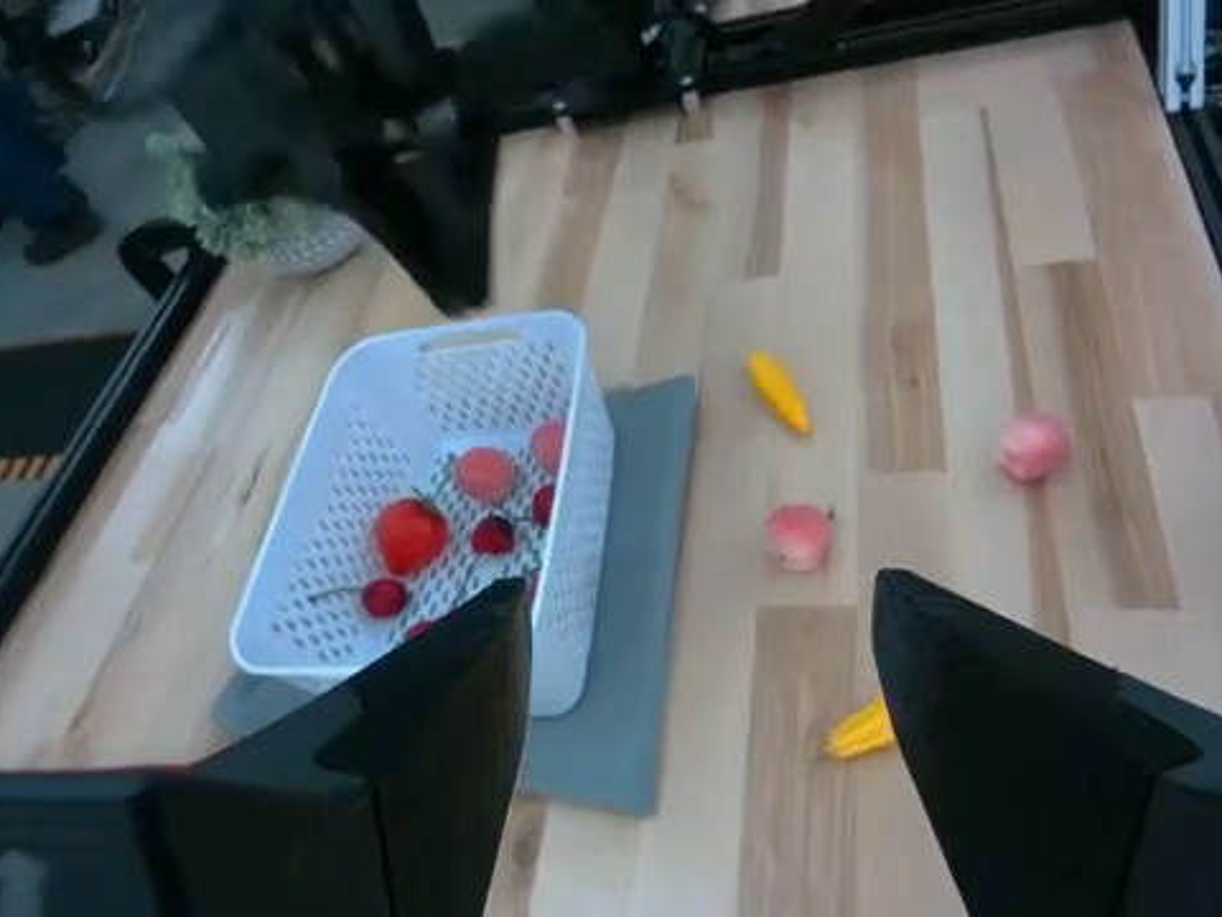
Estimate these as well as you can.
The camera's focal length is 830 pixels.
**What's the strawberry located at (413, 531)'s width?**
3.7 cm.

**How far is the small dark red round fruit located at (385, 597) away from the strawberry located at (413, 531)?**
3.8 cm.

**depth of the strawberry located at (413, 531)**
44.1 cm.

